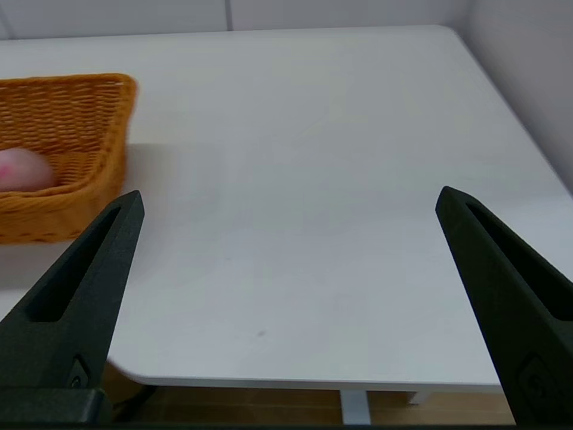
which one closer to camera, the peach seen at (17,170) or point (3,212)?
Point (3,212).
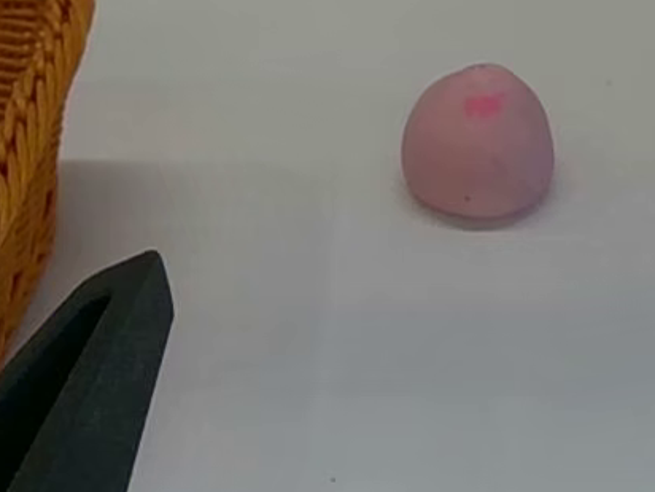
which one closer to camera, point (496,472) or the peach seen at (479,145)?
Point (496,472).
